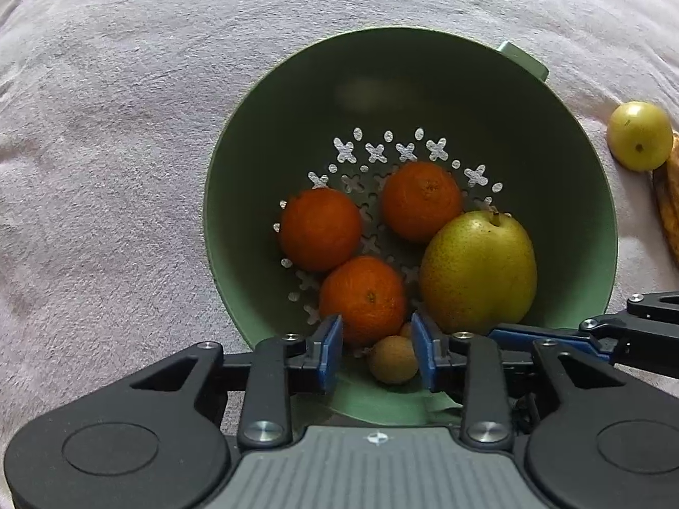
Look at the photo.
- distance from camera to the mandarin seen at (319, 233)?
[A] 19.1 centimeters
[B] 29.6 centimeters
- [A]
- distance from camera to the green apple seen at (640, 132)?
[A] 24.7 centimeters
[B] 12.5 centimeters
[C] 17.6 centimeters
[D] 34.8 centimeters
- [A]
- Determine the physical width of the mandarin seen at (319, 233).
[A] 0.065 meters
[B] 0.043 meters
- [B]
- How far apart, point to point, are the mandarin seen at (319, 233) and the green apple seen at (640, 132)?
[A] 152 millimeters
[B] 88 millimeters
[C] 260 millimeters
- [C]
